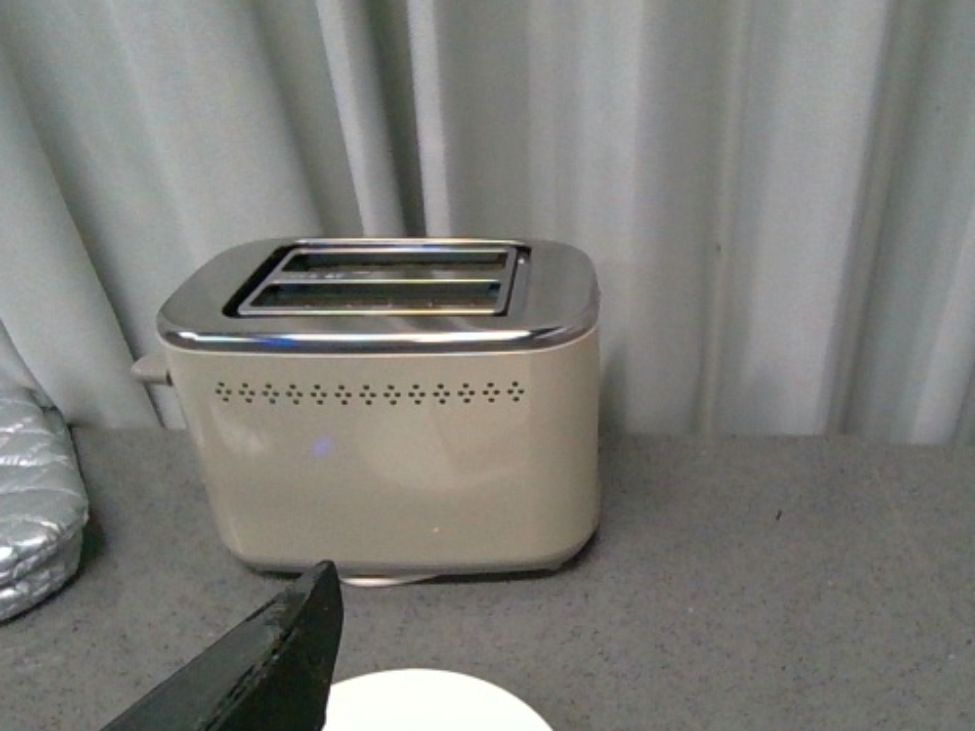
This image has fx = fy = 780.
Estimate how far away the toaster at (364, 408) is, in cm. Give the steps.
Actual size ≈ 23.4 cm
Edge pixels: (182, 408), (596, 408)
Size in pixels = 596 - 182 = 414 px
Distance from the camera = focal length · actual size / size in pixels = 780 · 23.4 / 414 = 44.1 cm
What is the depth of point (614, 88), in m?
0.542
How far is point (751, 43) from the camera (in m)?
0.545
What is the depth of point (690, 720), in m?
0.414
